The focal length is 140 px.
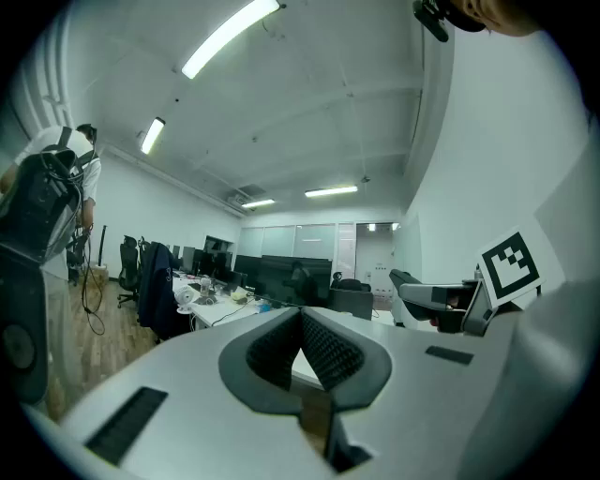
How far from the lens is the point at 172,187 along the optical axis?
350.6 centimetres

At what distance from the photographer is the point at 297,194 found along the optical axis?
5158mm

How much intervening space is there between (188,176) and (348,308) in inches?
225.31

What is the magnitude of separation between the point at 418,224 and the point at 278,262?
285.6 centimetres

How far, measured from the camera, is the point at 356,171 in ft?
12.121

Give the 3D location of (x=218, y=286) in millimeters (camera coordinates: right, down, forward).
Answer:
(-1082, 617, 1676)

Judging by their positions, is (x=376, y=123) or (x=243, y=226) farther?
(x=243, y=226)

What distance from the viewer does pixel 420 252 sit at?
223.6 centimetres

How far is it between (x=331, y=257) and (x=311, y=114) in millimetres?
3620

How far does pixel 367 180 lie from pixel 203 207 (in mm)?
5489

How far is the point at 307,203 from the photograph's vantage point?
491.7 cm

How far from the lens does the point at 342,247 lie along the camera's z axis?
4111mm

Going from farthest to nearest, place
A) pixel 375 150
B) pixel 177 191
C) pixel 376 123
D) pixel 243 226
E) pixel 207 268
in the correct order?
pixel 243 226, pixel 177 191, pixel 375 150, pixel 376 123, pixel 207 268

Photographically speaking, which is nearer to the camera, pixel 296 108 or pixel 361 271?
pixel 296 108

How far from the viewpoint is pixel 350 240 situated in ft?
13.345

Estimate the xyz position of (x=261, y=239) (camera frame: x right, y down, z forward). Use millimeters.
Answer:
(-1567, -17, 5493)

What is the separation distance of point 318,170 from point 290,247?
105.00 inches

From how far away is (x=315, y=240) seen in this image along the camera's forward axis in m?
4.521

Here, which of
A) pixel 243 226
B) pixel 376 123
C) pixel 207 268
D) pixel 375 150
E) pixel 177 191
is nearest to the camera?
pixel 207 268

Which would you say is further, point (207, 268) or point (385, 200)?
point (385, 200)

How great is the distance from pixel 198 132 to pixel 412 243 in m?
5.578

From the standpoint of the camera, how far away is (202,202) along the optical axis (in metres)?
4.629

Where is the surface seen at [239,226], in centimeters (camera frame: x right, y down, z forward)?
(-283.2, -63.0, 625.0)
